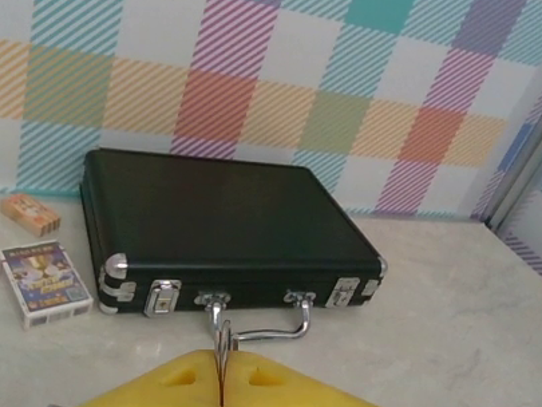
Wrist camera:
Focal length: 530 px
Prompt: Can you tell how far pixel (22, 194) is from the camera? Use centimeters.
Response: 54.2cm.

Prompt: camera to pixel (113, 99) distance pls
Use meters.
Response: 0.578m.

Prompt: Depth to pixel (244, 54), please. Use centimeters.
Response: 61.2cm.

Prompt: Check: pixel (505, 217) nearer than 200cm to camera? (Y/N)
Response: Y.

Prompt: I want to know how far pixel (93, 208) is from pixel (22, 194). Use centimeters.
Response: 10.2cm.

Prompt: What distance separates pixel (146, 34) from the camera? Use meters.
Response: 0.552m.

